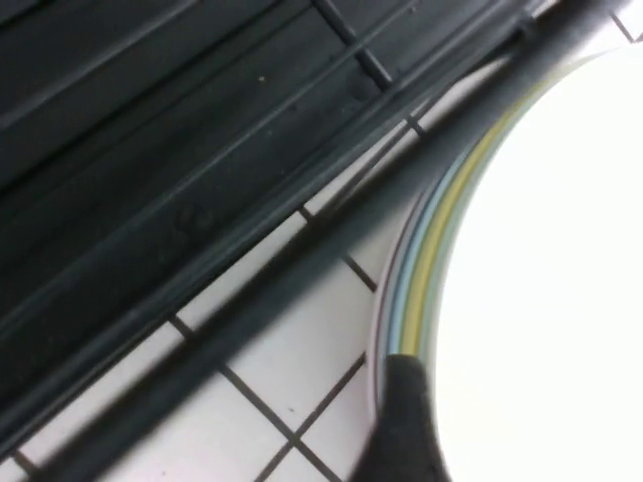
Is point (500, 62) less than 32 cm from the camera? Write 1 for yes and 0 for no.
1

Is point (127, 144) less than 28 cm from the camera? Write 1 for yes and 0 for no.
1

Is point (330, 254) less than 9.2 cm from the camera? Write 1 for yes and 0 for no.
0

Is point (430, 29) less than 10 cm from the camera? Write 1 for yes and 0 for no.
0

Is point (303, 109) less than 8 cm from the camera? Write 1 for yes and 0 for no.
0

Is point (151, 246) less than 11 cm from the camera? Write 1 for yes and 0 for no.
0

